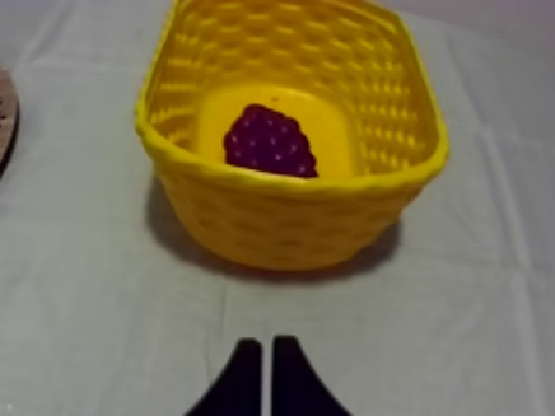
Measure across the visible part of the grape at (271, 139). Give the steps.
Real span: about 5.7 cm
Edges: (228, 131), (309, 147)
Apparent span = sqrt((309 - 228)^2 + (147 - 131)^2) = 83 px
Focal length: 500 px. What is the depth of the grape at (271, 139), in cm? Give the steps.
Distance = focal length * real span / apparent span = 500 * 5.7 / 83 = 34.3 cm
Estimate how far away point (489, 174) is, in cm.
40.6
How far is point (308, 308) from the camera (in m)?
0.311
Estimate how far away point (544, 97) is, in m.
0.499
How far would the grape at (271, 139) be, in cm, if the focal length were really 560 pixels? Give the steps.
Distance = focal length * real span / apparent span = 560 * 5.7 / 83 = 38.5 cm
